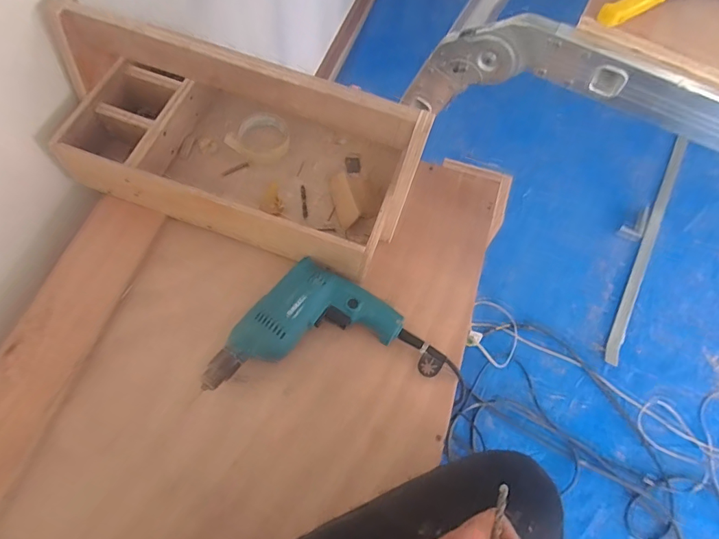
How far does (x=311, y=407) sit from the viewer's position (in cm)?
57.9

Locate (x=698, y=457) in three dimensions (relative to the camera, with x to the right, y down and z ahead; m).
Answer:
(0.906, 0.504, 1.221)

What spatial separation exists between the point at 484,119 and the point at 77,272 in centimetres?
143.8

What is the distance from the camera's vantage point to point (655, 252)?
58.19 inches

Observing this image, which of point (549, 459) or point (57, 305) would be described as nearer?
point (57, 305)

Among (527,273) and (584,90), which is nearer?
(584,90)

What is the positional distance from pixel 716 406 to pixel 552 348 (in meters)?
0.462

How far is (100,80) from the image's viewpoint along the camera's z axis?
628 mm

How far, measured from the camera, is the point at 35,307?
1.944 feet

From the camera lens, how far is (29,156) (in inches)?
24.01

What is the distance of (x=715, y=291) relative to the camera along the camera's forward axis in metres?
1.440

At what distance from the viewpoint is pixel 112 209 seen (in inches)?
25.08

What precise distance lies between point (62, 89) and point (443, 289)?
617 mm

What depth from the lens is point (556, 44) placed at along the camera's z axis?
0.528 metres

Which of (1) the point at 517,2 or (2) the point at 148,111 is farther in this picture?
(1) the point at 517,2

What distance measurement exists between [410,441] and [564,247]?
1.144 m

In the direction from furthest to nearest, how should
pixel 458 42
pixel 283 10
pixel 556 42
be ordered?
1. pixel 283 10
2. pixel 458 42
3. pixel 556 42

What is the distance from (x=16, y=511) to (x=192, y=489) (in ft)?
0.642

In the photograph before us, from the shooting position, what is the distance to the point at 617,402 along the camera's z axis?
1.276 meters

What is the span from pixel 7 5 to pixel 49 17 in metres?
0.070

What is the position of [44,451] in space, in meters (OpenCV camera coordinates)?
(-0.383, 0.222, 0.529)

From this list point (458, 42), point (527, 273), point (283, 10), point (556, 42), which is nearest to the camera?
point (556, 42)

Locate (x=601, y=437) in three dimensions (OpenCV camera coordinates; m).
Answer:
(0.661, 0.460, 1.242)
